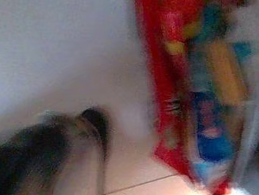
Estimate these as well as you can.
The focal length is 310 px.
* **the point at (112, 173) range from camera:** 0.64m.
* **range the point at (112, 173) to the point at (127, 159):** 0.04m.
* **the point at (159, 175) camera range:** 0.64m.
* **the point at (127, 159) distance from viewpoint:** 0.63m.
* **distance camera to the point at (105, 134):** 0.62m.
